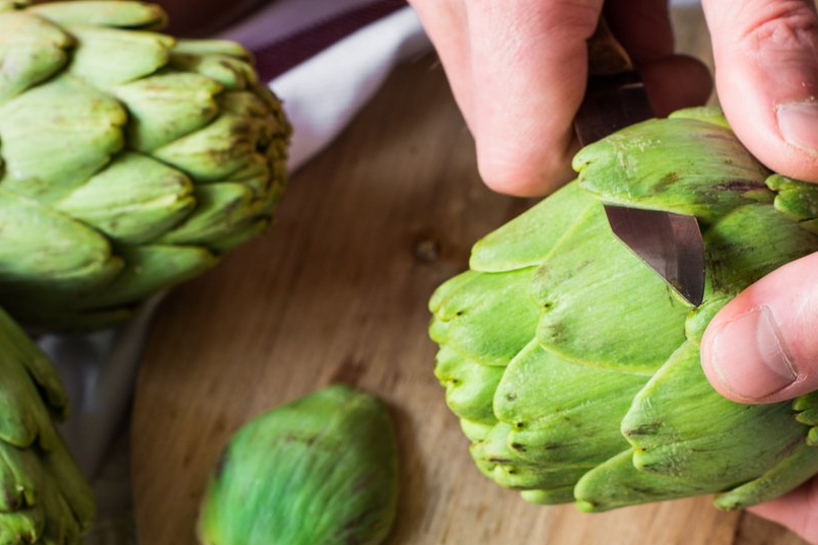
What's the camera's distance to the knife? 29.1 cm
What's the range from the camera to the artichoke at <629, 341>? 29.4 cm
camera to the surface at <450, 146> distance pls 41.2 cm
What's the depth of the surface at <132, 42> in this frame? 35.2 cm
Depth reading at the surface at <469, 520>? 37.3 cm
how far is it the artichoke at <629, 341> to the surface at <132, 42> 12.2 cm
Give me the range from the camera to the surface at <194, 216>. 35.6 cm
